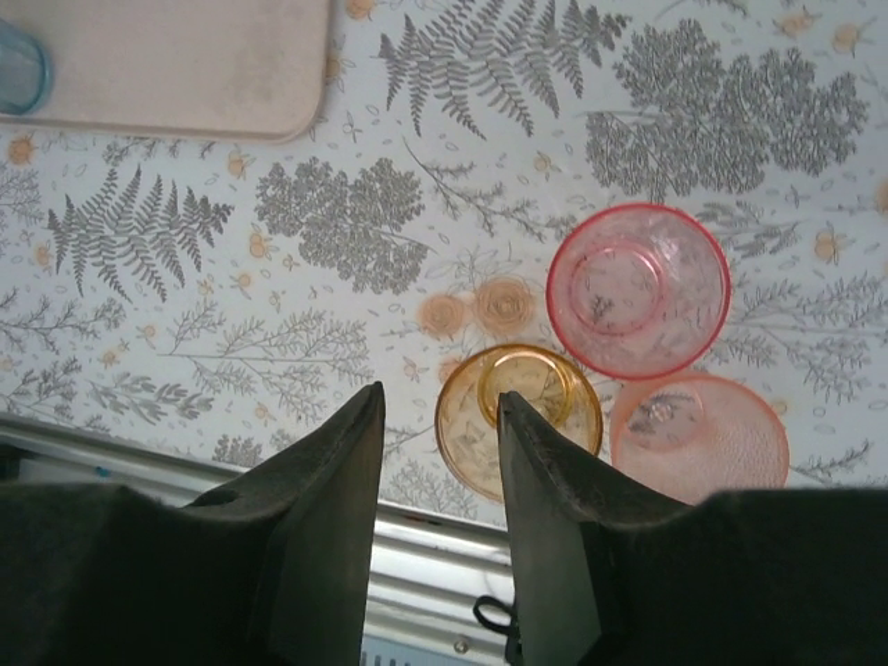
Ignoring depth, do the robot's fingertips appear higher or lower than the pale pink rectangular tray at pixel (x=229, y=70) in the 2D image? In the 2D image, the robot's fingertips appear lower than the pale pink rectangular tray at pixel (x=229, y=70).
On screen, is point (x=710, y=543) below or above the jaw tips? Point (x=710, y=543) appears below the jaw tips in the photo.
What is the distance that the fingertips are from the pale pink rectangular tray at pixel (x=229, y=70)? Close to 33.6 centimeters.
